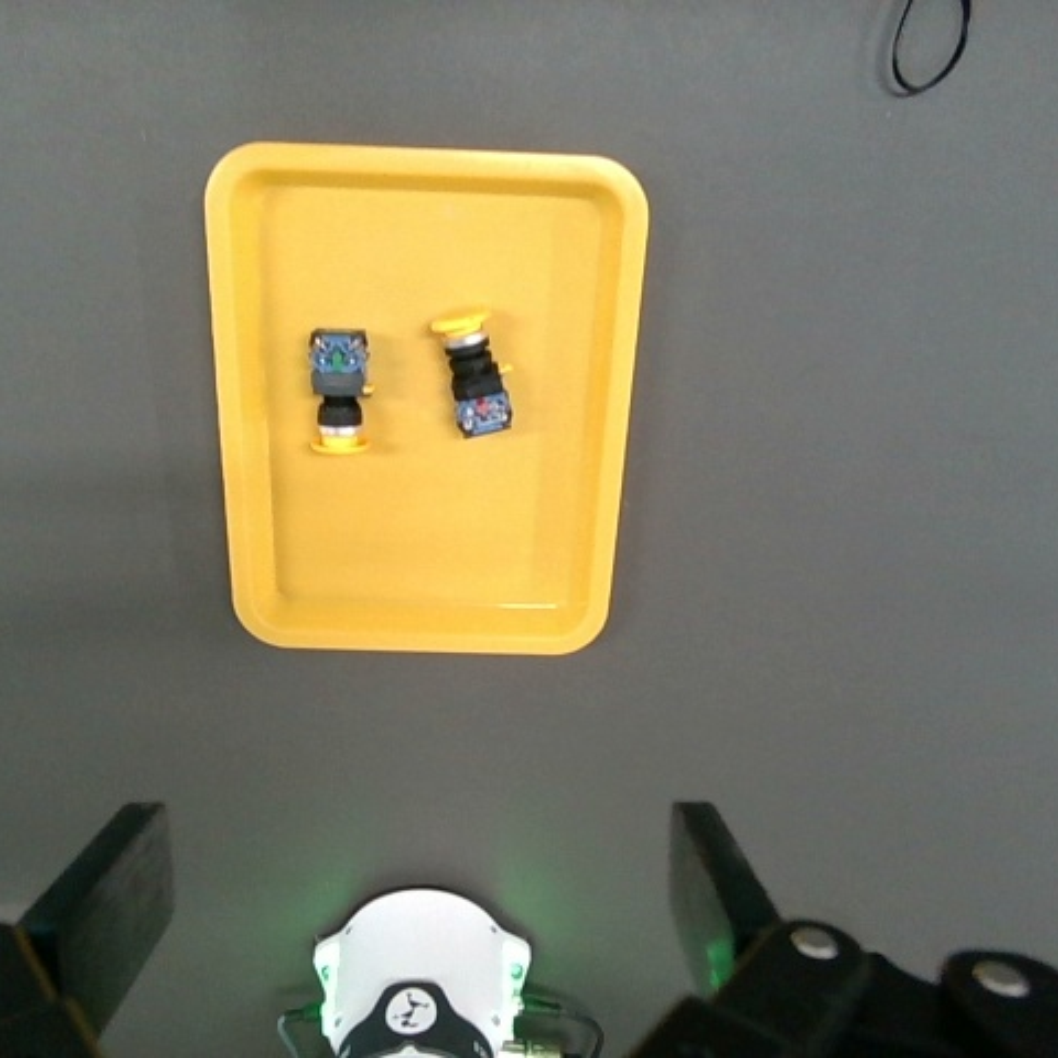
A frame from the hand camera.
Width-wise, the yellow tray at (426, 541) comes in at 26.5 cm.
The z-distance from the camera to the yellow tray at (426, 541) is 61.8 cm.
